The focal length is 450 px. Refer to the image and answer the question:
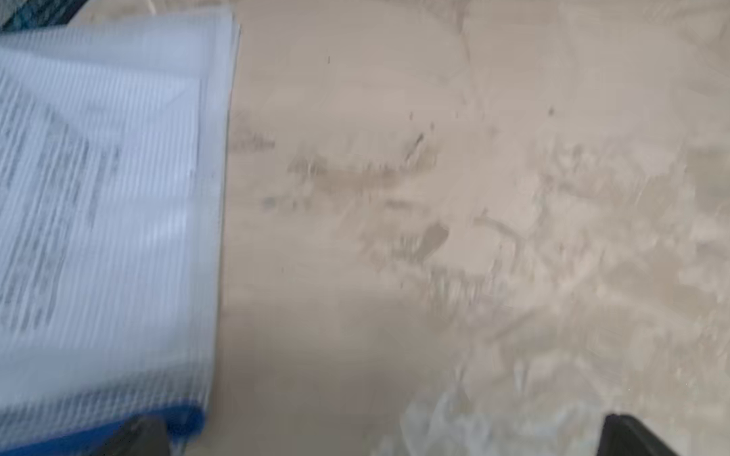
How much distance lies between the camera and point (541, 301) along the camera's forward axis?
165mm

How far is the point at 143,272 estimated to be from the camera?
17.7 centimetres

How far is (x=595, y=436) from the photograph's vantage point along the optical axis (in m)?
0.143

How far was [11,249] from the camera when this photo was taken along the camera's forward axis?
184 mm

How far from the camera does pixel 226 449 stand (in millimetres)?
148

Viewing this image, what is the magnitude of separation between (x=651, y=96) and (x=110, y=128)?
0.261 m

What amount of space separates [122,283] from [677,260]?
20.8 cm

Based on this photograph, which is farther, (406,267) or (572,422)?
(406,267)

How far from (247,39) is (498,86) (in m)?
0.141

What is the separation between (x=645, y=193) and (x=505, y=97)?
0.245 ft

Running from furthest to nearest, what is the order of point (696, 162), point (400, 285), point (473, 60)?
point (473, 60)
point (696, 162)
point (400, 285)

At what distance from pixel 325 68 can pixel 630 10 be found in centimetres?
18.0

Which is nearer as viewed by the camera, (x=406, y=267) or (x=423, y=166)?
(x=406, y=267)

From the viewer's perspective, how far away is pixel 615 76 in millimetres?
220

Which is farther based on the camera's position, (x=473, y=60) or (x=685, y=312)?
(x=473, y=60)

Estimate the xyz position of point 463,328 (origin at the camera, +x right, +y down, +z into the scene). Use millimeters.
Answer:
(34, 32, 162)

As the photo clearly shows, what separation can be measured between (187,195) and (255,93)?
0.207 feet

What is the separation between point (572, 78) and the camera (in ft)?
0.723

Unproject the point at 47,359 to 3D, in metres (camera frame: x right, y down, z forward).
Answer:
(-0.105, 0.040, 0.160)

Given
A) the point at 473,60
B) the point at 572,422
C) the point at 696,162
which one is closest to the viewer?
the point at 572,422

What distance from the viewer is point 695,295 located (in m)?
0.162

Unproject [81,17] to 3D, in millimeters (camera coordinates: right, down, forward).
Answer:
(-169, -119, 267)

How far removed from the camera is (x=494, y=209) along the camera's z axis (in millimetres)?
185
